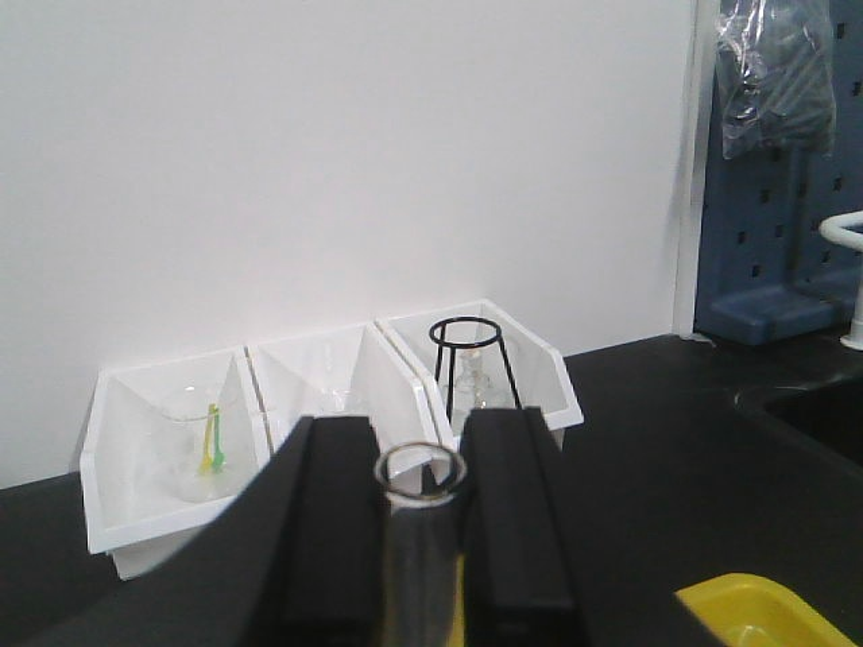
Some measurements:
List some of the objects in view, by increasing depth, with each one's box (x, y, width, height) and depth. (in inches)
- yellow plastic tray: [676, 573, 180, 74]; 19.8 in
- white plastic bin: [80, 348, 190, 232]; 27.5 in
- white plastic bin: [376, 299, 208, 150]; 29.1 in
- black wire stand: [429, 315, 93, 107]; 31.3 in
- white pipe: [819, 212, 44, 138]; 31.8 in
- white plastic bin: [249, 324, 189, 128]; 32.7 in
- clear plastic bag: [716, 0, 120, 159]; 32.9 in
- blue pegboard panel: [694, 0, 169, 345]; 39.8 in

